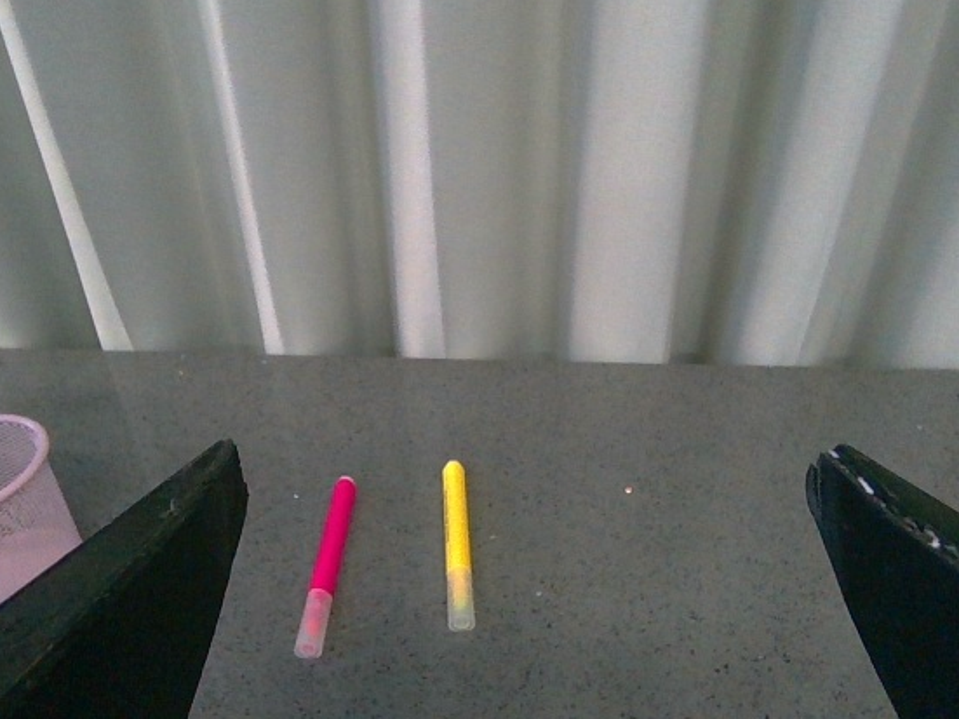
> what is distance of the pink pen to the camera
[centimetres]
I'd estimate 42.8 cm.
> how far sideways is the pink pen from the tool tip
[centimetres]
Should be 9.2 cm to the left.
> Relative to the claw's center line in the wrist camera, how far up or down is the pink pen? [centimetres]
Around 28.6 cm down, I think.
